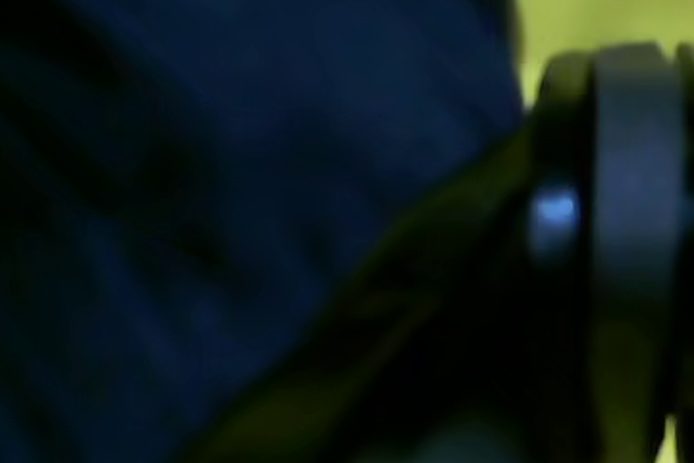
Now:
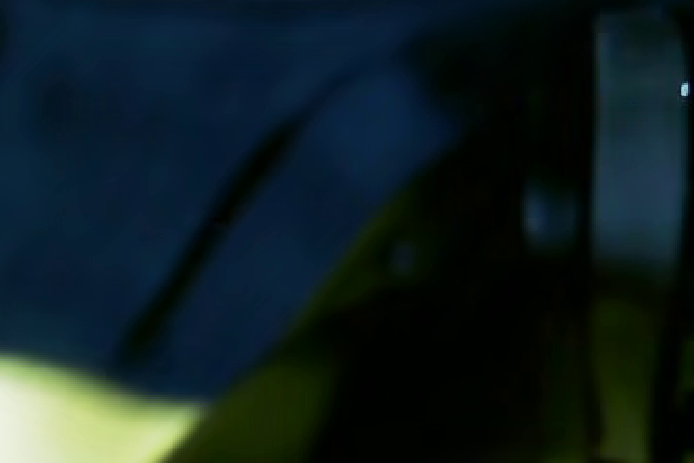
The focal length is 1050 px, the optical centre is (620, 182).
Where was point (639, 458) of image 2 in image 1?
on the gripper
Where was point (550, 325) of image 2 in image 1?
on the gripper
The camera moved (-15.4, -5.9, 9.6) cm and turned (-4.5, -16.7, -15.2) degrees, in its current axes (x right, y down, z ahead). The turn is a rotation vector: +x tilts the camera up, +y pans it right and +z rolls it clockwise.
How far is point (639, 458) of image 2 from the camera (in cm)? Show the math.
Match in image 1: it moves with the camera, so can't triangulate
Depth ≈ 10.8 cm
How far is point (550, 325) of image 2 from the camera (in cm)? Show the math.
Match in image 1: it moves with the camera, so can't triangulate
Depth ≈ 9.8 cm
